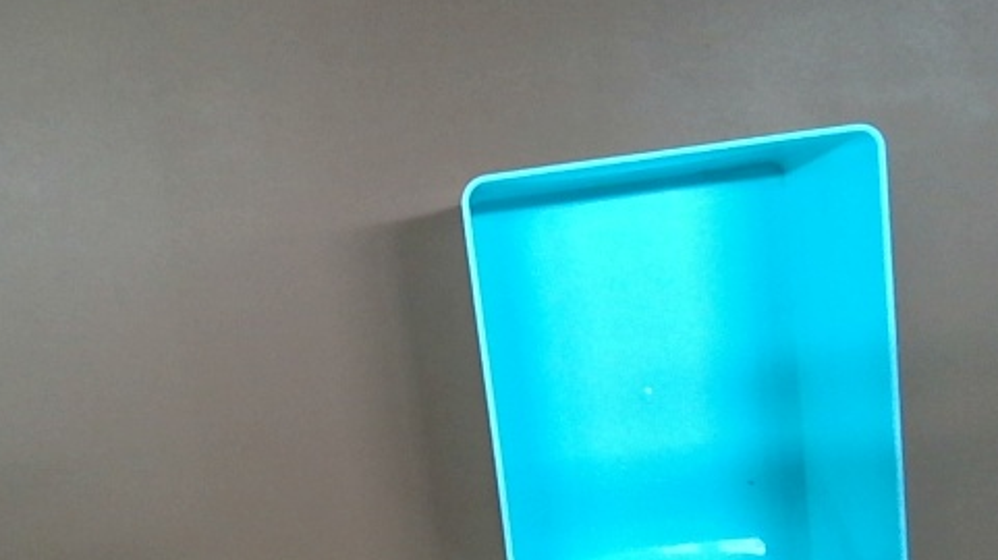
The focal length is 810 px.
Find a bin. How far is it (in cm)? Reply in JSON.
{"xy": [681, 409], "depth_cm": 58.0}
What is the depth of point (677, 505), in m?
0.589
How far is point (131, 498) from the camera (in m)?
0.584
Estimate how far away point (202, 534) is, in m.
0.587
